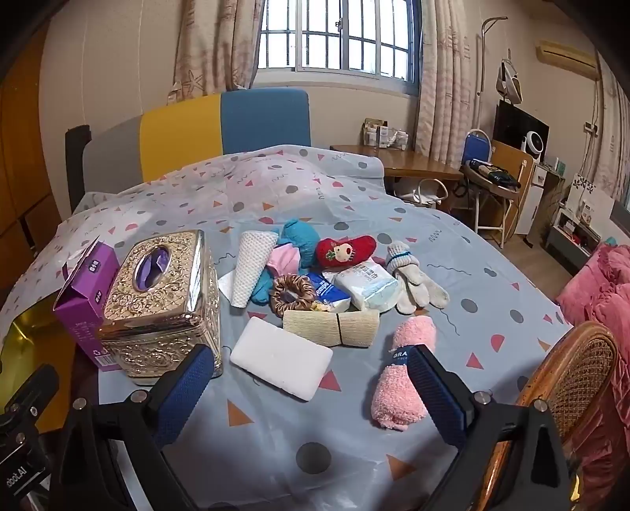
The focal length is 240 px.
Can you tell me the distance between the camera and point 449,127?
1.061 m

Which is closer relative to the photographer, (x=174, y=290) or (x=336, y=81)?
(x=174, y=290)

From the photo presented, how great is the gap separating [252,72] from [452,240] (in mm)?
1133

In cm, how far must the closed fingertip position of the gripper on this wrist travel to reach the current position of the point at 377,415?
12.6

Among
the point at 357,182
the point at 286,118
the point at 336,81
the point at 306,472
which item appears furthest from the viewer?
the point at 336,81

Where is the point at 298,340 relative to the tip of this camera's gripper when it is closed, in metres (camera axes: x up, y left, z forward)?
(-0.031, 0.012, 0.110)

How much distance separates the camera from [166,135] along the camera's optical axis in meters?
0.762

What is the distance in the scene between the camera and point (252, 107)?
81.4cm

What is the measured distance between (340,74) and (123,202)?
4.219 feet

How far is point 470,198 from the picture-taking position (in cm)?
137.0

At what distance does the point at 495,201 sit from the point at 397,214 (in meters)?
1.567

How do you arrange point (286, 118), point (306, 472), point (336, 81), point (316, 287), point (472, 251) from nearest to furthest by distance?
point (306, 472), point (316, 287), point (472, 251), point (286, 118), point (336, 81)

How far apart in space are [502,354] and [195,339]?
376 millimetres

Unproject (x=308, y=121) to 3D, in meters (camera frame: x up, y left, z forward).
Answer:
(0.663, 0.004, 0.896)

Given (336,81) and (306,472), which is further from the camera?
(336,81)

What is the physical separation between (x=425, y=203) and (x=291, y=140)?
2.129ft

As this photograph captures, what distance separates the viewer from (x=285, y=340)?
0.241 meters

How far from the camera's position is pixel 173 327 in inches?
7.07

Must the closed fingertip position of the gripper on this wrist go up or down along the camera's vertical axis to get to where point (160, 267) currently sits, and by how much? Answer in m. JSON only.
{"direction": "up", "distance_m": 0.044}

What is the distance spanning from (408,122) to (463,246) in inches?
48.46

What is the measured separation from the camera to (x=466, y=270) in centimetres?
38.6

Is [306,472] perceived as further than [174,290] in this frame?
No

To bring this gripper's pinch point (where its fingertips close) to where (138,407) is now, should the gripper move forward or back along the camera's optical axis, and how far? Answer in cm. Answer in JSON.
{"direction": "back", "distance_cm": 7.3}

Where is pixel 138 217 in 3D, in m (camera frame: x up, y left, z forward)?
(0.159, 0.475, 0.538)

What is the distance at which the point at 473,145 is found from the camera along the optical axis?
127.9 cm

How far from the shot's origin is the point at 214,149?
844 mm

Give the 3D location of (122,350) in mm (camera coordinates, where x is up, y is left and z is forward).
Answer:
(-73, 180, 173)
